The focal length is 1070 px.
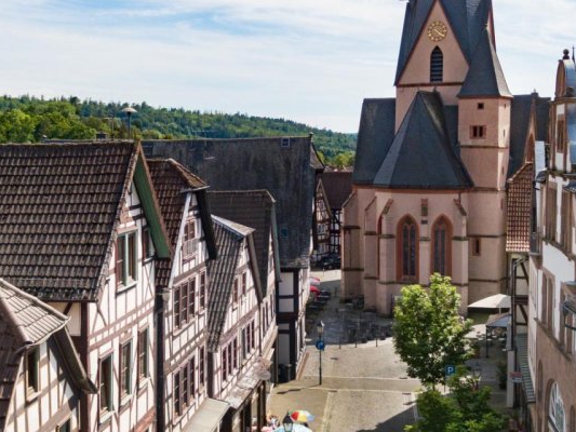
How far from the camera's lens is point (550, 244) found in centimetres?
2319

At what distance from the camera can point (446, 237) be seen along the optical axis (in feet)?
184

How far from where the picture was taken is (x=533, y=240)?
88.3ft

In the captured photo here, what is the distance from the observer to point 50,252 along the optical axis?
57.7 feet

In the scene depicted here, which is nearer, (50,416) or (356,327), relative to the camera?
(50,416)

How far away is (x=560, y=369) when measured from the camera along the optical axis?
70.3ft

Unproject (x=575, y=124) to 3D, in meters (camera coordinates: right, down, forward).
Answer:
(5.34, -1.70, 20.07)

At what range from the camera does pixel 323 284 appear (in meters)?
67.0

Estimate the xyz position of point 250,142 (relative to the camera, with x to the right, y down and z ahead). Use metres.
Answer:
(-2.11, -4.13, 59.84)

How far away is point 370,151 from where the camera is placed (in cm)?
6044

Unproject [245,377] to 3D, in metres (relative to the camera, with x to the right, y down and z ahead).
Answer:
(-1.28, 4.89, 32.48)

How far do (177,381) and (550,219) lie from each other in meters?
8.94

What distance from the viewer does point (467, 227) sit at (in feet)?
186

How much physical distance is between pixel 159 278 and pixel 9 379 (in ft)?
27.5

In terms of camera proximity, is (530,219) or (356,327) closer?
(530,219)

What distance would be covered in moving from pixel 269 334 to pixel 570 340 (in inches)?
724

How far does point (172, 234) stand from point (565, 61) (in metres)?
8.69

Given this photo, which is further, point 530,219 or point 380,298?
point 380,298

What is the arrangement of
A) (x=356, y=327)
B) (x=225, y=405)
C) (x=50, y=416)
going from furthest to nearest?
(x=356, y=327), (x=225, y=405), (x=50, y=416)

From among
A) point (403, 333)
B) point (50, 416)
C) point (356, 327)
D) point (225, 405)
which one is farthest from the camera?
point (356, 327)

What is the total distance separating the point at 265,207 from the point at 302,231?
11473 millimetres

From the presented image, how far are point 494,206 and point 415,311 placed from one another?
2331cm

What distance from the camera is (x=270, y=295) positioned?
38.1 meters
